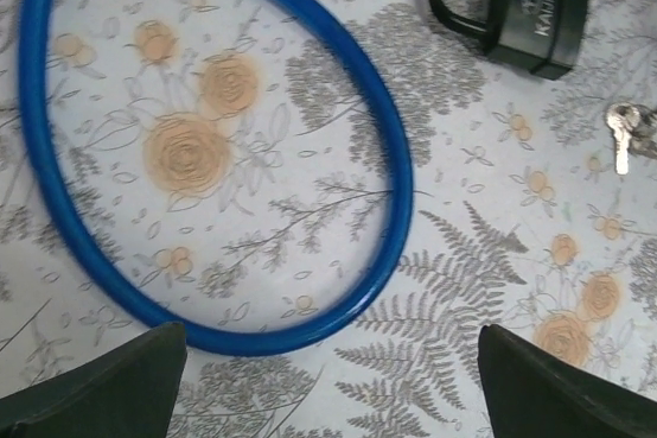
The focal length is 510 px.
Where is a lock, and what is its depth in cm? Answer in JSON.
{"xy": [530, 31], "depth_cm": 27.1}
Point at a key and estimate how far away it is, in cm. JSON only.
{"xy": [620, 114], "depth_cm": 31.6}
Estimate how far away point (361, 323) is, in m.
0.271
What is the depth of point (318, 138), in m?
0.265
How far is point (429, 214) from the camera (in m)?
0.282
